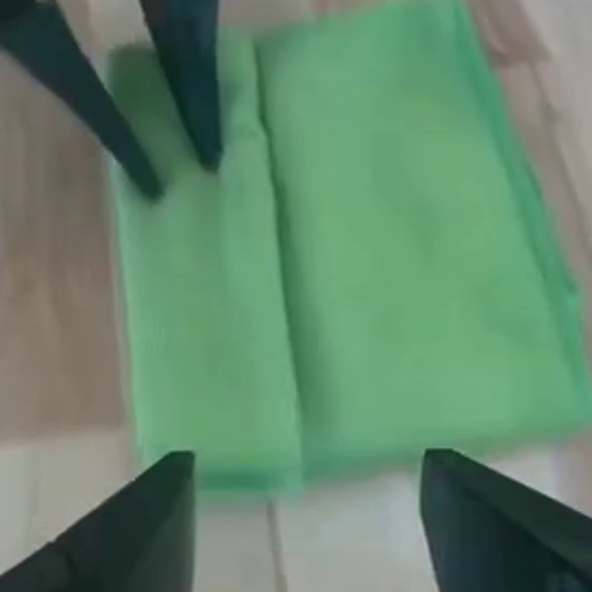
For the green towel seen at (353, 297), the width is 0.148 metres.
